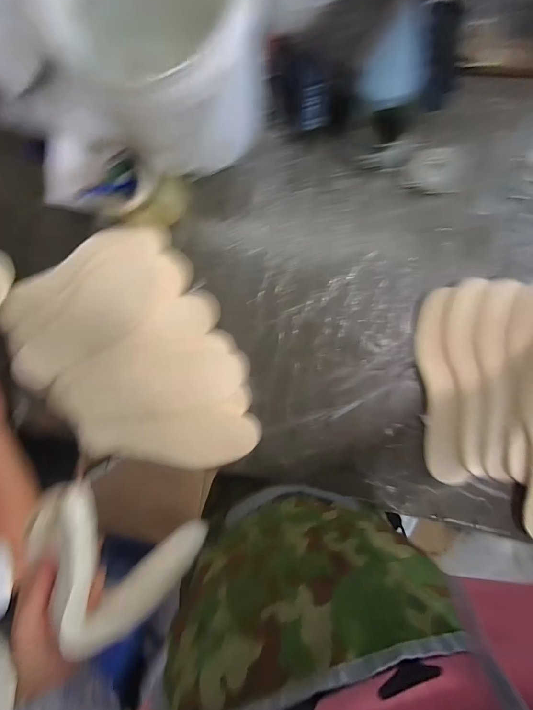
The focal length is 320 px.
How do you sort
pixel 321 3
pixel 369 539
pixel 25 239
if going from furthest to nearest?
1. pixel 25 239
2. pixel 321 3
3. pixel 369 539

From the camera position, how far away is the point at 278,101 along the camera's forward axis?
45.7 cm

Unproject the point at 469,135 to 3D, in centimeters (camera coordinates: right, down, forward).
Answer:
(27.7, -29.9, 43.0)

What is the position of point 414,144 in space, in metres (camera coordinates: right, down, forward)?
(0.208, -0.295, 0.444)

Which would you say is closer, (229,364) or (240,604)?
(240,604)

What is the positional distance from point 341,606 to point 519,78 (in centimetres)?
64.6

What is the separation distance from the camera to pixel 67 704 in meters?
0.279

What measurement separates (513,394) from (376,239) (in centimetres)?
29.3

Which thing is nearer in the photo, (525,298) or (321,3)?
(321,3)

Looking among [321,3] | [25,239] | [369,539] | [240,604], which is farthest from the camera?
[25,239]

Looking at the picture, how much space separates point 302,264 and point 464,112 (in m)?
0.283

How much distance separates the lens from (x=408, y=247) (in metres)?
0.459

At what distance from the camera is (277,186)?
469mm

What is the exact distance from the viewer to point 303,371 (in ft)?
1.621

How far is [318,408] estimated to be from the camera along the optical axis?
49.7cm

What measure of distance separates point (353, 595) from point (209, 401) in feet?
1.104

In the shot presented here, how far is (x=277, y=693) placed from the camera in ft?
0.601

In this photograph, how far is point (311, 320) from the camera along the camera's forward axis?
48.5 centimetres

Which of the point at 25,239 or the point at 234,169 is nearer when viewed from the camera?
the point at 234,169

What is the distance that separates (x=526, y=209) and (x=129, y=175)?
56.9 cm

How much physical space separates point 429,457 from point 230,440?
30.2 centimetres

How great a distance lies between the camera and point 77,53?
390mm

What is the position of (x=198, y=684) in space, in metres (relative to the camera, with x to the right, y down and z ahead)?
(-0.043, 0.207, 0.199)
